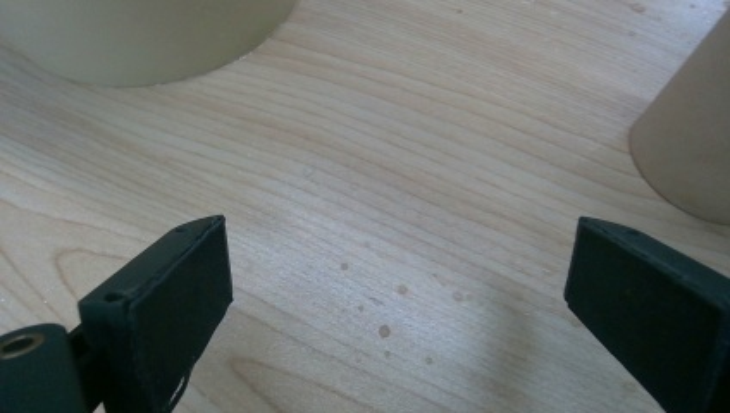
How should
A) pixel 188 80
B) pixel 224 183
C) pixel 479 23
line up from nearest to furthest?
1. pixel 224 183
2. pixel 188 80
3. pixel 479 23

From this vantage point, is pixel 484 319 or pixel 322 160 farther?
pixel 322 160

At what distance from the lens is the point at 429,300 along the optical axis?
0.381ft

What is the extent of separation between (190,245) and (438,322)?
0.07 metres

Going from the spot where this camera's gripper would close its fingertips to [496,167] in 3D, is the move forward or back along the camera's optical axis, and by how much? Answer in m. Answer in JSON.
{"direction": "forward", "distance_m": 0.027}

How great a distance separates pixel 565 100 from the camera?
155 millimetres

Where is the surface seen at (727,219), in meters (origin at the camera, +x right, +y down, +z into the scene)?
(0.124, 0.005, 0.127)

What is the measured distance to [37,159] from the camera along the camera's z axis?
0.447ft

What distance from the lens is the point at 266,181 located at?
13.4cm

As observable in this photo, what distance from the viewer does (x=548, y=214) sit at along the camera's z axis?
0.429ft

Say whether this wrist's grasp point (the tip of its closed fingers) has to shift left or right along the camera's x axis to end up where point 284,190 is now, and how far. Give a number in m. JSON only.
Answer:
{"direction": "left", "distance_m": 0.037}

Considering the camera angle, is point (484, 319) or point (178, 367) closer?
point (178, 367)

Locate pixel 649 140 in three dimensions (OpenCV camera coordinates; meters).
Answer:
(0.102, -0.024, 0.132)

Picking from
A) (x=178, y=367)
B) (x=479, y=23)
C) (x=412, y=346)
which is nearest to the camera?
(x=178, y=367)

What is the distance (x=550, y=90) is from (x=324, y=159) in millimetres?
100

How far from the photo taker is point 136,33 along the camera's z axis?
0.13 metres

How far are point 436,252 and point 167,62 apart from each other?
0.12 metres

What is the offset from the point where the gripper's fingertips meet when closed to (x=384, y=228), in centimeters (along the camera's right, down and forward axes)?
(-0.2, 0.1, 1.4)

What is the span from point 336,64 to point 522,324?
124 mm

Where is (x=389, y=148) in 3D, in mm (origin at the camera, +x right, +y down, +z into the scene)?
(10, -22, 141)

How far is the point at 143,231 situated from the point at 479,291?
11.2 centimetres

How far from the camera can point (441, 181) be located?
13.6 cm

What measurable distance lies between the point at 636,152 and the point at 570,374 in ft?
0.29

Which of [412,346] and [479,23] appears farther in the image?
[479,23]

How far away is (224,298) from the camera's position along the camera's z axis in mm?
86

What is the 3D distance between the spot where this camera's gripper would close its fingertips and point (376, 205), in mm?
20

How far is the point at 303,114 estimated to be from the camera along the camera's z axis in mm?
148
